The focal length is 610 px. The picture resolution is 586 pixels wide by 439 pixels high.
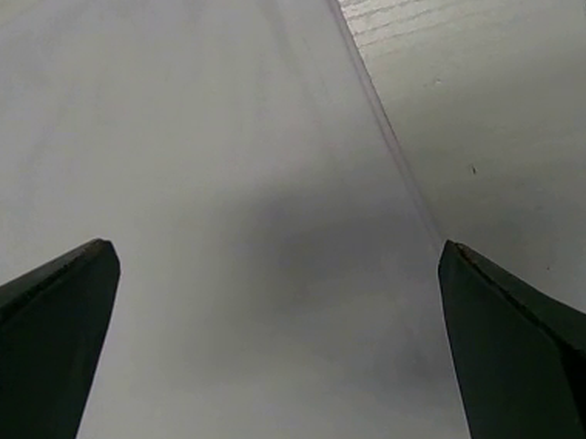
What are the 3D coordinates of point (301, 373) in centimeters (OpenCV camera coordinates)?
(0.3, 5.8, 23.2)

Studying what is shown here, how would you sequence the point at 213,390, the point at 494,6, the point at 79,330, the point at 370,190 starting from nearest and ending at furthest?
1. the point at 79,330
2. the point at 494,6
3. the point at 370,190
4. the point at 213,390

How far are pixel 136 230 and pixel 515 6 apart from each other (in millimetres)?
152

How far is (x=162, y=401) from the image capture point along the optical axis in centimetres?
24.3

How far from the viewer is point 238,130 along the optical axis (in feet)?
0.690

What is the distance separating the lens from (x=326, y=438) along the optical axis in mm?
238

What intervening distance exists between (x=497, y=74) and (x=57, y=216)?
16.6 centimetres

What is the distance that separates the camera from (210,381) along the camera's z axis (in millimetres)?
238

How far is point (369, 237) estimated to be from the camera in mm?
214

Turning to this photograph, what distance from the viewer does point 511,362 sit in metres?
0.102

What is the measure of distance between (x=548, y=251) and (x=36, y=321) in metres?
0.166

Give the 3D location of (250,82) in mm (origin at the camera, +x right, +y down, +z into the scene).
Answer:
(-14, -47, 205)

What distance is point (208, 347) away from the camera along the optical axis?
23.4 cm

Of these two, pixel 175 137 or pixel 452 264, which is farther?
pixel 175 137

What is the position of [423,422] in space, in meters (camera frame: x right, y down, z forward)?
(0.049, 0.077, 0.230)

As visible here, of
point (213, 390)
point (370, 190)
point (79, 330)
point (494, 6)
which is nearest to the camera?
point (79, 330)

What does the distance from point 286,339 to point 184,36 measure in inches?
4.56

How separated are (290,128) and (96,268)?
0.093 meters

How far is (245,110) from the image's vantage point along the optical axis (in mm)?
208

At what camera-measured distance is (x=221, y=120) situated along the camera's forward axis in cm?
21.0

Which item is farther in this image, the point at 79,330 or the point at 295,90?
the point at 295,90

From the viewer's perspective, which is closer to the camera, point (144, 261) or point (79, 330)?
point (79, 330)
